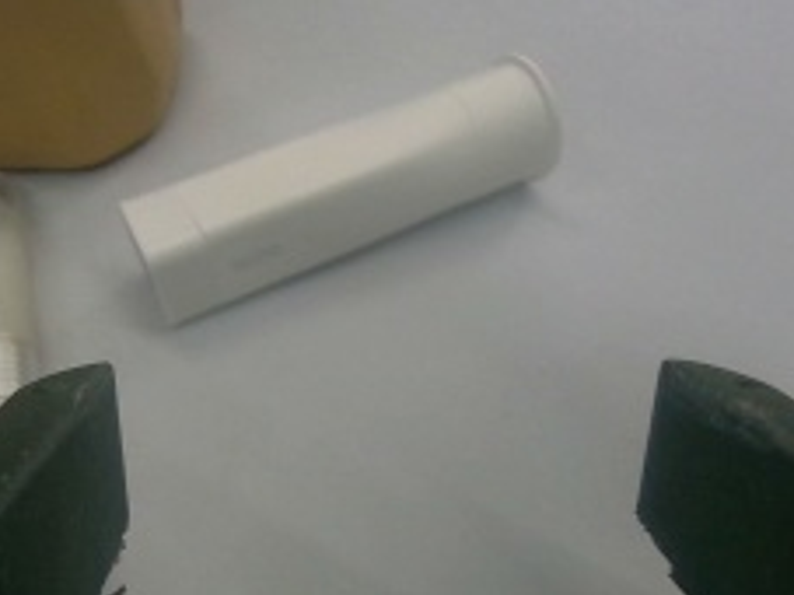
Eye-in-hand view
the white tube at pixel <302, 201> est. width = 23mm
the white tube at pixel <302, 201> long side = 87mm
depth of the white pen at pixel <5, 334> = 149mm
